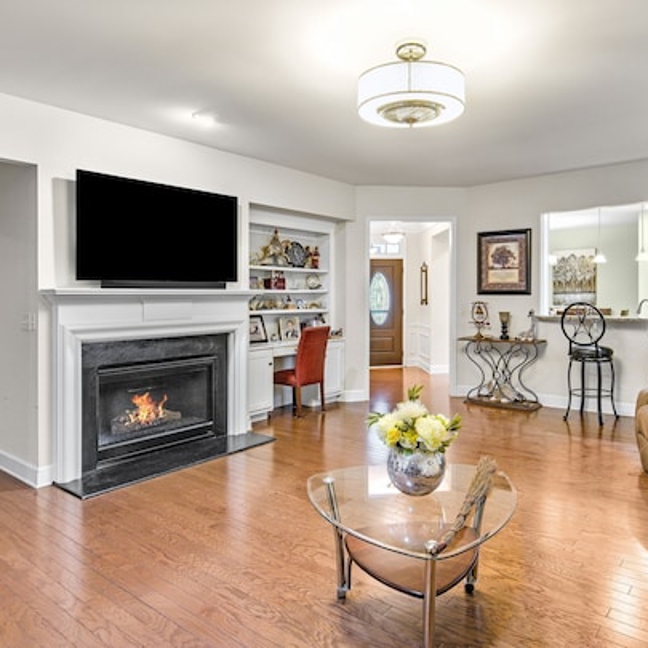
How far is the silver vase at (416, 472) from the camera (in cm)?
218.2
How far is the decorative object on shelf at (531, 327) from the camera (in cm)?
608.2
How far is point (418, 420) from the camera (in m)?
2.154
